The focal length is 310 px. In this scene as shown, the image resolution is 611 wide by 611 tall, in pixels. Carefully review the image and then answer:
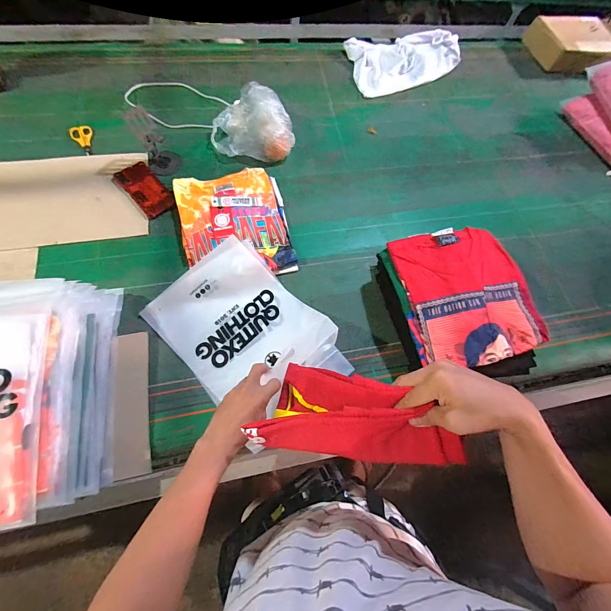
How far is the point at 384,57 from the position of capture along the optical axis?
3.333ft

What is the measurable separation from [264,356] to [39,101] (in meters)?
0.920

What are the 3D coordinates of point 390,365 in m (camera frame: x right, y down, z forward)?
(0.173, 0.121, 0.621)

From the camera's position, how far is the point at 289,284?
26.73 inches

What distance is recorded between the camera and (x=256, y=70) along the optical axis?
93.9 centimetres

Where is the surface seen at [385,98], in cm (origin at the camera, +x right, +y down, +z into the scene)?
(25.0, -64.7, 96.0)

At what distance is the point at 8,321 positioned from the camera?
45.9cm

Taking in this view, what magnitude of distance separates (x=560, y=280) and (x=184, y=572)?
2.938ft

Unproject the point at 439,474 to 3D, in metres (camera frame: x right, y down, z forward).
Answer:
(0.547, 0.691, 1.251)

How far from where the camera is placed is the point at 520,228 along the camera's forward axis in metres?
0.774

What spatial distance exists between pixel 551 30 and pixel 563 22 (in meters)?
0.122

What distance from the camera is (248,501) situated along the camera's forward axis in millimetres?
580

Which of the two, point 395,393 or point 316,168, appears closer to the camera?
point 395,393

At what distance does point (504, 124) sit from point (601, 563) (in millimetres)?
1098

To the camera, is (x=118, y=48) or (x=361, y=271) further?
(x=118, y=48)

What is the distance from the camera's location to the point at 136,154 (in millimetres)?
784

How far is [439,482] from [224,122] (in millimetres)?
1495

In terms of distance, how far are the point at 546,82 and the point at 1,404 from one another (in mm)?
1639

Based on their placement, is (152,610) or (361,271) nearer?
(152,610)

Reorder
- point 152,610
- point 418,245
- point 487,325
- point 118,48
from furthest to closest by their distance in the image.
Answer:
1. point 118,48
2. point 418,245
3. point 487,325
4. point 152,610

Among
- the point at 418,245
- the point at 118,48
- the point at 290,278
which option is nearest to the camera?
the point at 418,245

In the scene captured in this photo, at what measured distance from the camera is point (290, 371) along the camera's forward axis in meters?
0.513

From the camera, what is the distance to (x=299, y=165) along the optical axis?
2.720 ft
